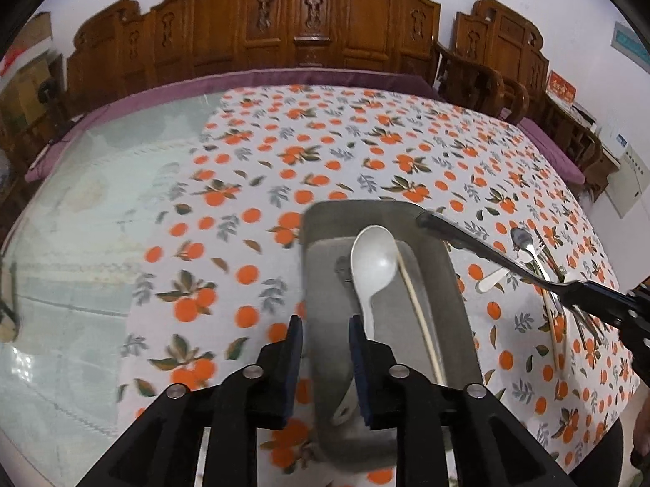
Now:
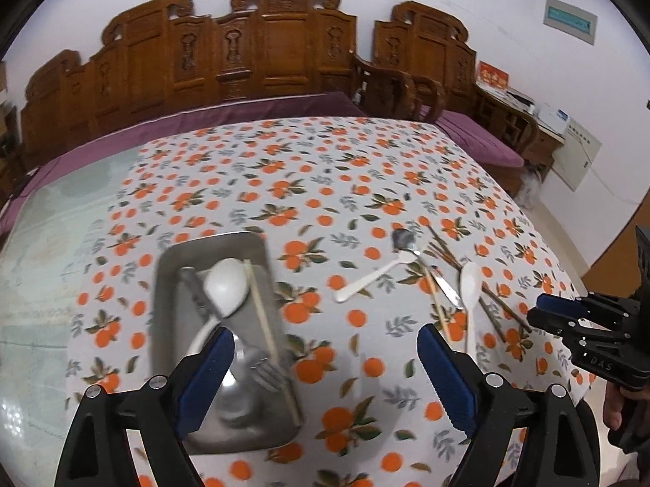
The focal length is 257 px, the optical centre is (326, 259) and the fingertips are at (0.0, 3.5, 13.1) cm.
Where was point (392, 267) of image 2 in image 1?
[515, 265]
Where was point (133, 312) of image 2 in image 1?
[237, 278]
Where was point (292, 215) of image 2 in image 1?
[424, 193]
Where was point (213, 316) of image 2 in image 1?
[362, 292]
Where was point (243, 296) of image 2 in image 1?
[394, 273]
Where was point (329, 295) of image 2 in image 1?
[471, 284]
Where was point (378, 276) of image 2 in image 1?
[506, 271]
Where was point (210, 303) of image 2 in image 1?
[355, 276]
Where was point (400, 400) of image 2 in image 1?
[522, 393]
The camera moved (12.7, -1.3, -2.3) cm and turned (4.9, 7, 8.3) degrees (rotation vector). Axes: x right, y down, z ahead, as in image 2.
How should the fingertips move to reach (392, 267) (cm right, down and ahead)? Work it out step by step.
Match in image 1: (515, 265)
Lens distortion: too large to triangulate
Estimated depth ~ 31.5 cm
Right of the camera ~ 8.3 cm
Down from the camera ~ 1.0 cm
Offset = (right, down, depth) - fingertips = (8.3, 1.0, 31.5) - (0.0, 3.5, 13.1) = (8.3, -2.5, 18.4) cm
Between the fingers? no
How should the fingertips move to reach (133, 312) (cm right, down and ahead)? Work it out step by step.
Match in image 1: (237, 278)
Lens distortion: too large to triangulate
Estimated depth ~ 24.0 cm
Right of the camera ~ -23.3 cm
Down from the camera ~ 6.4 cm
Offset = (right, down, depth) - fingertips = (-23.3, 6.4, 24.0) - (0.0, 3.5, 13.1) = (-23.3, 2.9, 10.9) cm
Between the fingers? no
